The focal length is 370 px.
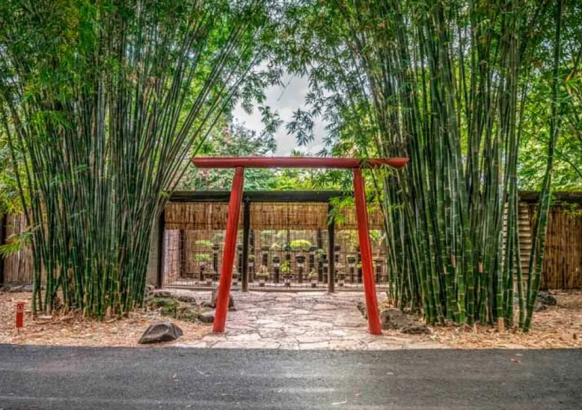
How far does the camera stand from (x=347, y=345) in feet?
8.78

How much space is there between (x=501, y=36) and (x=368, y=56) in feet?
3.20

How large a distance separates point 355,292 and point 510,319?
281cm

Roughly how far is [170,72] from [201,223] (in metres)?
2.70

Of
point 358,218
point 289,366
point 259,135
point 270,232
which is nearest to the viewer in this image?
point 289,366

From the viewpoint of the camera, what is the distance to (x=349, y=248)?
20.9 feet

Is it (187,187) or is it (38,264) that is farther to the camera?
(187,187)

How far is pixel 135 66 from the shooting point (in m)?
3.16

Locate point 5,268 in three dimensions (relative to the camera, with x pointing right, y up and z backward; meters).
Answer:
(-4.13, -0.92, -5.27)

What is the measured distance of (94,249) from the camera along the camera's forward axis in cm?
318

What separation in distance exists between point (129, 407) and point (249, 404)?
1.71 ft

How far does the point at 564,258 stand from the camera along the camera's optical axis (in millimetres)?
5377

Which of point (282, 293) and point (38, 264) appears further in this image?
point (282, 293)

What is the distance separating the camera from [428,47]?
9.57 ft

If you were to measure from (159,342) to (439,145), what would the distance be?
2614 mm

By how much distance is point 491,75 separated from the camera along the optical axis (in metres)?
2.83

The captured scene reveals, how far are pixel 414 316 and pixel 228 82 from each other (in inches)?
120

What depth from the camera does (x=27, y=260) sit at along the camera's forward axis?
5.30 meters

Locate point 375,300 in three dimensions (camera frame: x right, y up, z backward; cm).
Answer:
(67, -77, -296)

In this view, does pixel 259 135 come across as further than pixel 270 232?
No

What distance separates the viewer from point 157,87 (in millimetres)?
3345

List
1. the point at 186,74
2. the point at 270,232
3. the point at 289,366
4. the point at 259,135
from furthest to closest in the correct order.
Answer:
the point at 270,232 → the point at 259,135 → the point at 186,74 → the point at 289,366

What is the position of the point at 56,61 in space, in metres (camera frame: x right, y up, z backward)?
(-1.70, 1.04, -2.66)
